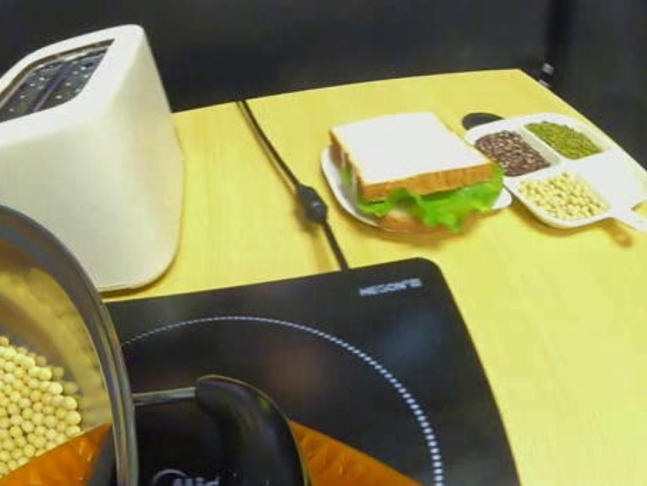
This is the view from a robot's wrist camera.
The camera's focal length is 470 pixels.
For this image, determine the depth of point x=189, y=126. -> Roughly 49.4 centimetres from the viewpoint.
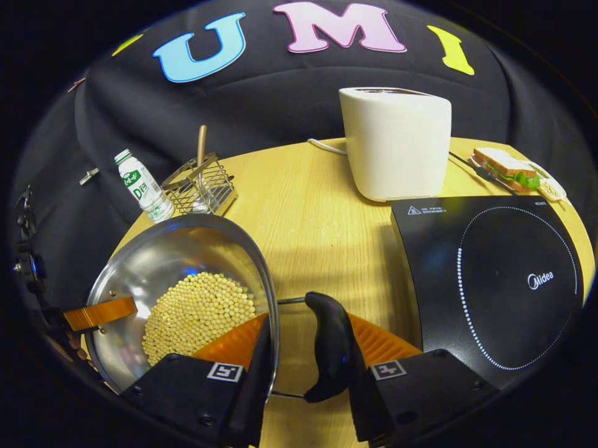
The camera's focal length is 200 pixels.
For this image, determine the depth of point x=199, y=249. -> Roughly 20.6 centimetres from the viewpoint.
